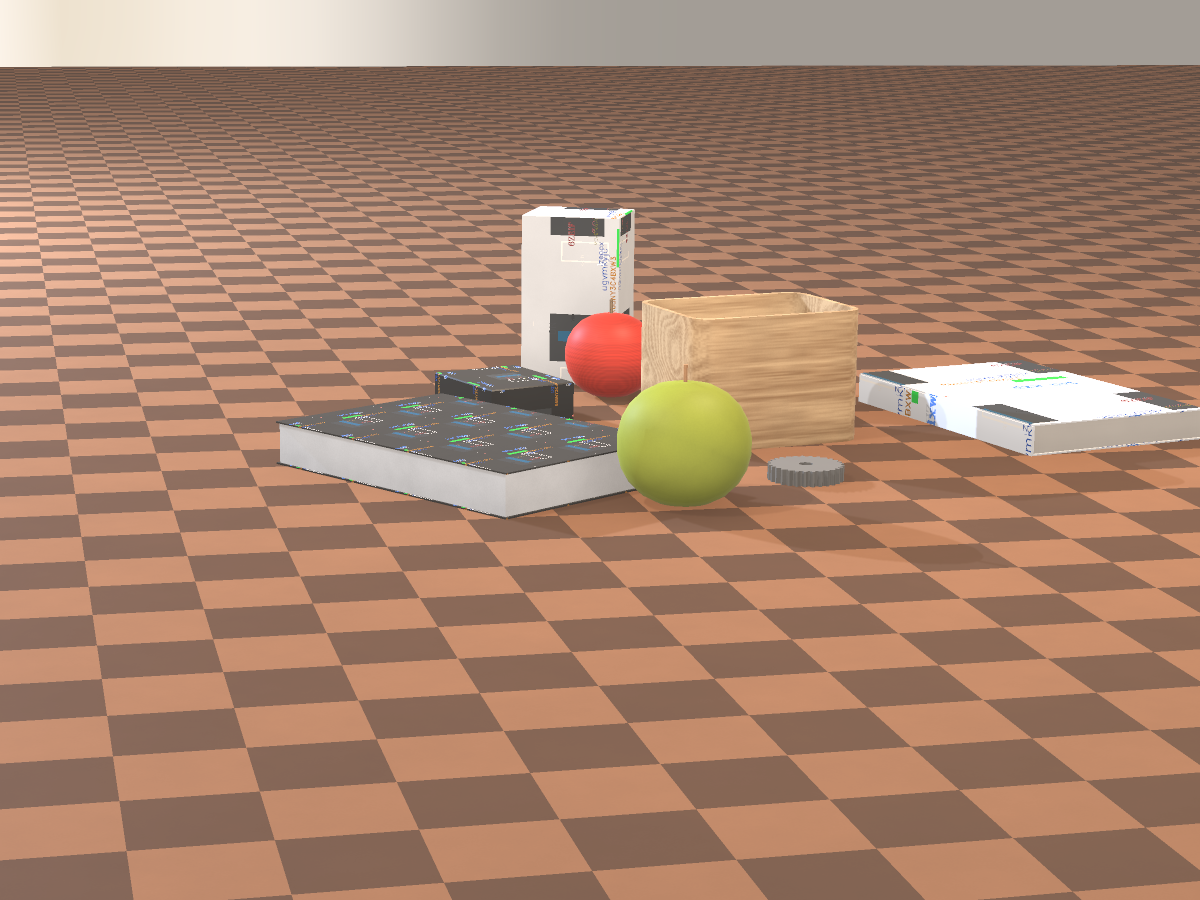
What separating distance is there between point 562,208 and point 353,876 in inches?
41.48

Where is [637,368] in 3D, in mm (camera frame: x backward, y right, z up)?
(-1787, 27, 59)

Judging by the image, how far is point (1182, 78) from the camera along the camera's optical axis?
5.975 m

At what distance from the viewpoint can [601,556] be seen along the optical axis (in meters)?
1.354

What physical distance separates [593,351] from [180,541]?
481 millimetres

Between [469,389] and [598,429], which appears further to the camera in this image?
[469,389]

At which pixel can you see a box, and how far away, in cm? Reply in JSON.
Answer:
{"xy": [571, 277], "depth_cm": 184.7}

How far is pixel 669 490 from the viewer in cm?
144.5

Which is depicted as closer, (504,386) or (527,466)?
(527,466)

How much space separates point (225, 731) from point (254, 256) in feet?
5.114

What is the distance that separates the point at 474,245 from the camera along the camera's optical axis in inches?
105.30

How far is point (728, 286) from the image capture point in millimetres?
2388

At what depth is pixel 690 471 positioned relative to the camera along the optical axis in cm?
143.5

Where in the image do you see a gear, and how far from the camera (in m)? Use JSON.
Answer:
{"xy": [805, 471], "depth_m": 1.527}

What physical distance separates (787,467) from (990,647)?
1.199 feet

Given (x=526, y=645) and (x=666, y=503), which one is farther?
(x=666, y=503)

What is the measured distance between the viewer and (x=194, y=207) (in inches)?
118.24

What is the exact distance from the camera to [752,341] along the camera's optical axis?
1.622m

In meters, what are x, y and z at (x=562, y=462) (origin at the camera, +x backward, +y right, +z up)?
(-1.463, -0.022, -0.007)
